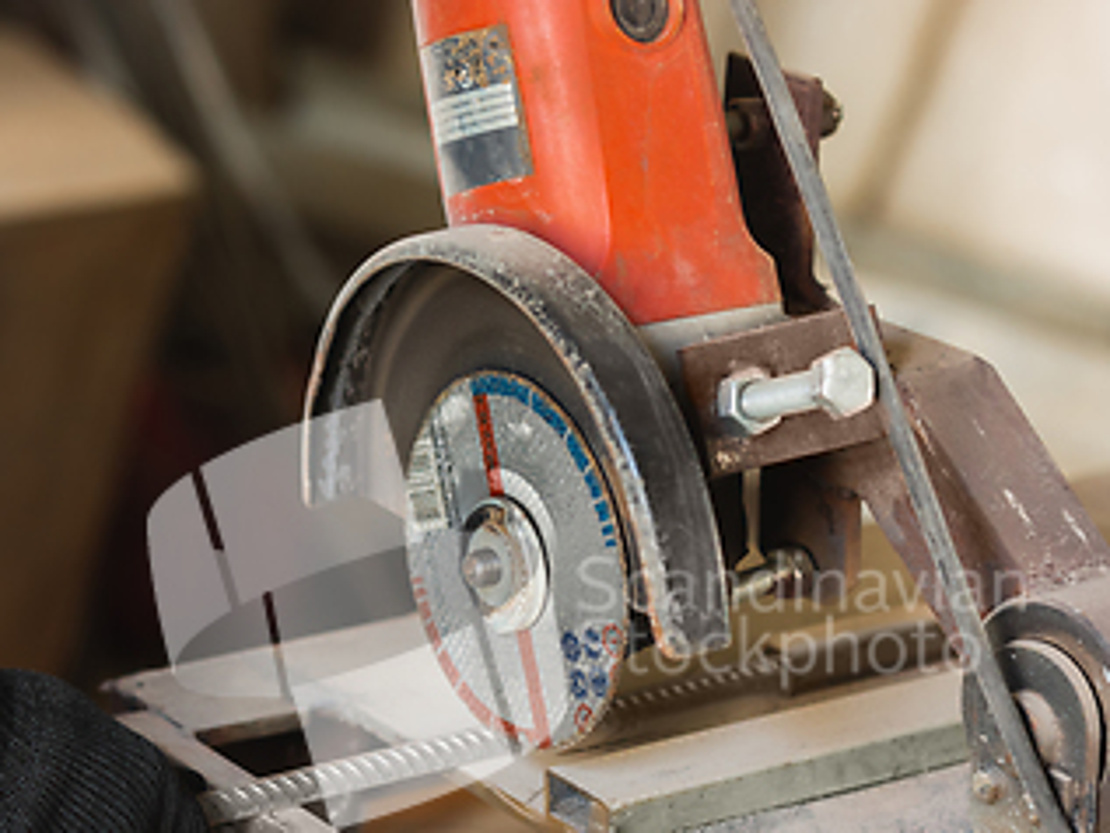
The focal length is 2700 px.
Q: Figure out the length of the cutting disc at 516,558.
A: Approximately 15.4 centimeters.
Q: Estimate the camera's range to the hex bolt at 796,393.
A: Approximately 101.2 centimeters.
